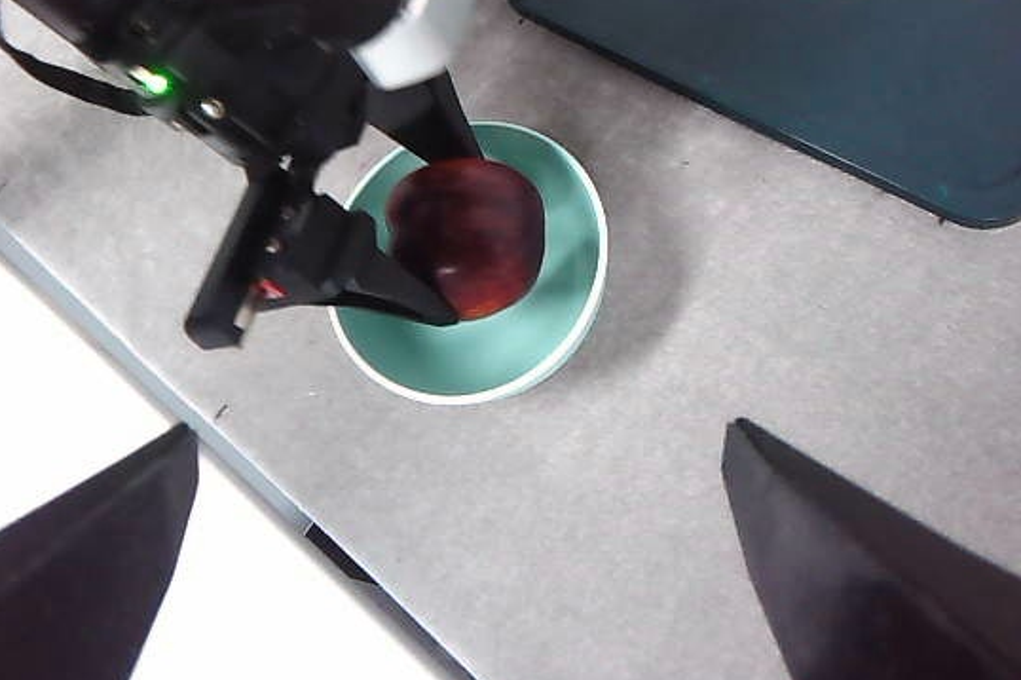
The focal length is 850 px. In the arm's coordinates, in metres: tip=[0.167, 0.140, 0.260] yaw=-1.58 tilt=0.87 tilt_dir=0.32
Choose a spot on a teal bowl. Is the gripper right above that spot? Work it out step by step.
Teal bowl: at (486, 359)
Going straight down, the gripper lands at: (681, 576)
Error right in the image: about -0.067 m
Error up in the image: about 0.082 m
Image right, in the arm's axes = (cos(yaw), sin(yaw)) = (cos(-1.58), sin(-1.58)) = (-0.009, -1.000)
Image up, in the arm's axes = (-sin(yaw), cos(yaw)) = (1.000, -0.009)
Move = error right * image right + error up * image up = -0.067 * (-0.009, -1.000) + 0.082 * (1.000, -0.009) = (0.083, 0.066) m
Target = tip + move = (0.167, 0.140) + (0.083, 0.066) = (0.250, 0.206) m
Distance to move = sqrt(0.083^2 + 0.066^2) = 0.106 m
Lined up (within 0.02 m)? 0.106 >= 0.02, so no
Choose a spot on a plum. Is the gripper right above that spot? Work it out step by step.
Plum: at (465, 217)
Going straight down, the gripper lands at: (681, 576)
Error right in the image: about -0.046 m
Error up in the image: about 0.105 m
Image right, in the arm's axes = (cos(yaw), sin(yaw)) = (cos(-1.58), sin(-1.58)) = (-0.009, -1.000)
Image up, in the arm's axes = (-sin(yaw), cos(yaw)) = (1.000, -0.009)
Move = error right * image right + error up * image up = -0.046 * (-0.009, -1.000) + 0.105 * (1.000, -0.009) = (0.105, 0.045) m
Target = tip + move = (0.167, 0.140) + (0.105, 0.045) = (0.272, 0.185) m
Distance to move = sqrt(0.105^2 + 0.045^2) = 0.114 m
Lined up (within 0.02 m)? 0.114 >= 0.02, so no
